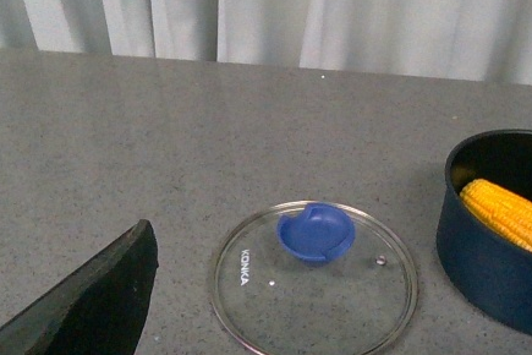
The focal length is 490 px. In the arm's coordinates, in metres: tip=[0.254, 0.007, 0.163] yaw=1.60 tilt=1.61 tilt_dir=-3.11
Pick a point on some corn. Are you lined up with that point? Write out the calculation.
Corn: pixel (525, 223)
Spot straight below the gripper: below the image
Gap right in the image ~ 0.171 m
Gap up in the image ~ 0.222 m
Image right, in the arm's axes = (cos(yaw), sin(yaw)) = (cos(1.60), sin(1.60)) = (-0.029, 1.000)
Image up, in the arm's axes = (-sin(yaw), cos(yaw)) = (-1.000, -0.029)
Move = gap right * image right + gap up * image up = 0.171 * (-0.029, 1.000) + 0.222 * (-1.000, -0.029) = (-0.227, 0.165) m
Goal = tip + move = (0.254, 0.007) + (-0.227, 0.165) = (0.027, 0.172) m
Length of the move = sqrt((-0.227)**2 + 0.165**2) = 0.281 m
Lined up (within 0.02 m)? 0.281 >= 0.02, so no
